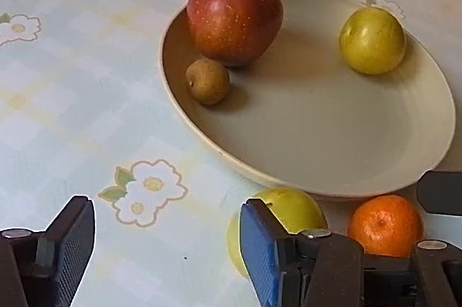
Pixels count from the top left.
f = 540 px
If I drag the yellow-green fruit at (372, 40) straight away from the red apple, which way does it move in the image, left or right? right
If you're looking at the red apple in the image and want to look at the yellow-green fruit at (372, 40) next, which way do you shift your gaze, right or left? right
